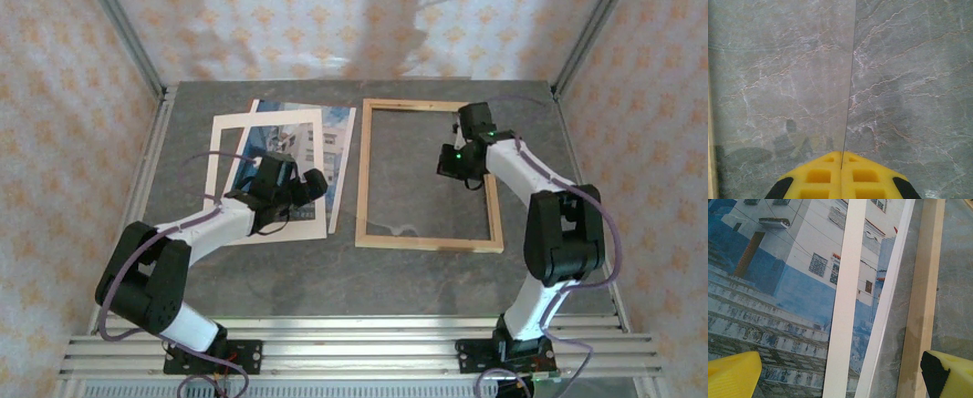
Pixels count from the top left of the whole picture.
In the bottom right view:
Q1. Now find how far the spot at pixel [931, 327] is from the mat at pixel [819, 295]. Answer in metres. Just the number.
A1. 0.147

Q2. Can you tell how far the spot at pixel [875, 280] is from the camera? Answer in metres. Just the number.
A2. 0.198

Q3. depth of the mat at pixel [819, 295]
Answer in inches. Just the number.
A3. 6.4

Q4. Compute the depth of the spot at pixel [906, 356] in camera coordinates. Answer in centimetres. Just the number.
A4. 20.3

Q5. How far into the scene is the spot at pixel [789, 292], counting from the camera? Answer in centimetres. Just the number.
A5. 14.9

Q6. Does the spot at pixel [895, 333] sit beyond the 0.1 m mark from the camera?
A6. Yep

